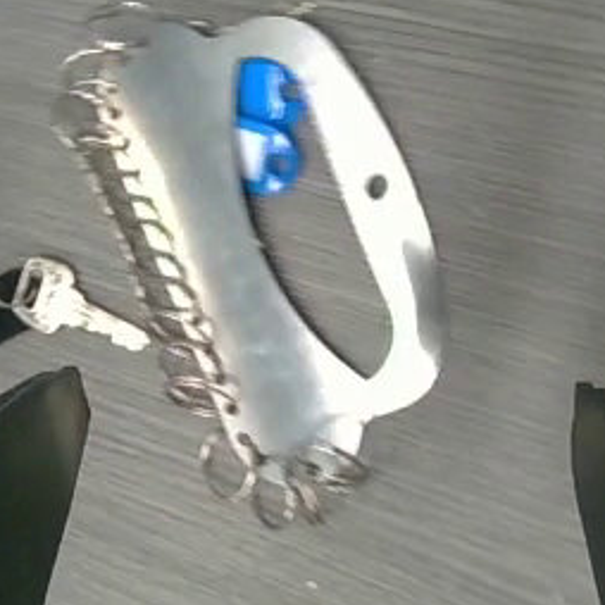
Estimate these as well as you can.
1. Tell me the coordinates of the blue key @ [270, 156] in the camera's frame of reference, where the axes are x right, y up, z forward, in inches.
(-0.8, 1.6, 11.2)
